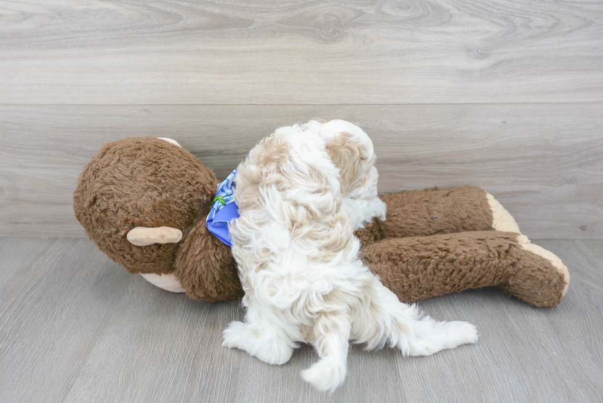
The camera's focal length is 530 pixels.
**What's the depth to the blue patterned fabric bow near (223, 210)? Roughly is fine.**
59cm.

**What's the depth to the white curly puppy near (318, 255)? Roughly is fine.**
54cm.

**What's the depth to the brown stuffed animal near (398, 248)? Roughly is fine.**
62cm.

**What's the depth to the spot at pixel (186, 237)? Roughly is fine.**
60cm.

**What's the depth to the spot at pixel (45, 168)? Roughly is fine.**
75cm.

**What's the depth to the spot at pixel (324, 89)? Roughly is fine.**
69cm.

